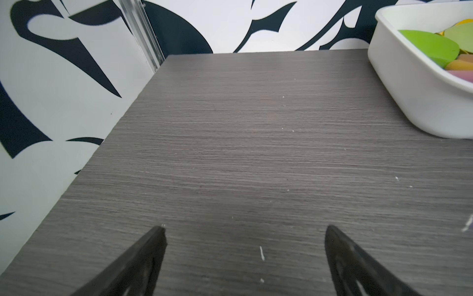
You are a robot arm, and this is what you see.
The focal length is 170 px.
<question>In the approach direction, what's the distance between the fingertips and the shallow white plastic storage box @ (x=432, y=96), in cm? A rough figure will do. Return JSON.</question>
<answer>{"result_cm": 11}</answer>
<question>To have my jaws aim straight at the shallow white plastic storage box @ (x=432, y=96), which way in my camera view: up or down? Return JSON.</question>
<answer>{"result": "up"}</answer>
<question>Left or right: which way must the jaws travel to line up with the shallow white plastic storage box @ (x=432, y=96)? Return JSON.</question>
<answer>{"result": "right"}</answer>
